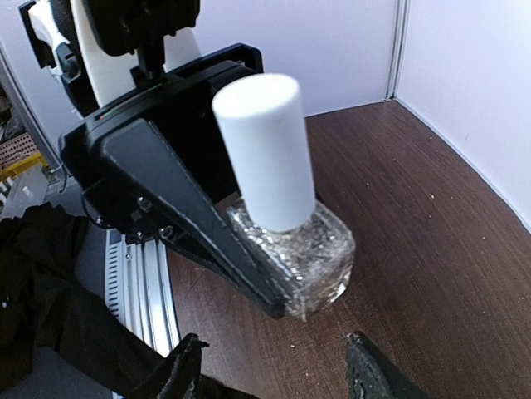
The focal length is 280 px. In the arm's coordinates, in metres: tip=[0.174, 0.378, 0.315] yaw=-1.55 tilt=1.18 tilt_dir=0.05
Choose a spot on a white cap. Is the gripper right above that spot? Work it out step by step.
White cap: pixel (257, 108)
Going straight down, the gripper lands at: (289, 397)
Gap right in the picture ~ 0.003 m
Gap up in the picture ~ 0.017 m
Picture right, in the arm's axes = (cos(yaw), sin(yaw)) = (cos(-1.55), sin(-1.55)) = (0.021, -1.000)
Picture up, in the arm's axes = (-sin(yaw), cos(yaw)) = (1.000, 0.021)
Move = gap right * picture right + gap up * picture up = 0.003 * (0.021, -1.000) + 0.017 * (1.000, 0.021) = (0.017, -0.003) m
Goal = tip + move = (0.174, 0.378) + (0.017, -0.003) = (0.191, 0.375) m
Distance to move = sqrt(0.017**2 + (-0.003)**2) = 0.017 m
Lined up (within 0.02 m)? 0.017 < 0.02, so yes
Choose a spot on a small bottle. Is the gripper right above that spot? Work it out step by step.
Small bottle: pixel (304, 245)
Going straight down, the gripper lands at: (289, 397)
Gap right in the picture ~ 0.010 m
Gap up in the picture ~ 0.014 m
Picture right, in the arm's axes = (cos(yaw), sin(yaw)) = (cos(-1.55), sin(-1.55)) = (0.021, -1.000)
Picture up, in the arm's axes = (-sin(yaw), cos(yaw)) = (1.000, 0.021)
Move = gap right * picture right + gap up * picture up = 0.010 * (0.021, -1.000) + 0.014 * (1.000, 0.021) = (0.014, -0.010) m
Goal = tip + move = (0.174, 0.378) + (0.014, -0.010) = (0.188, 0.368) m
Distance to move = sqrt(0.014**2 + (-0.010)**2) = 0.017 m
Lined up (within 0.02 m)? 0.017 < 0.02, so yes
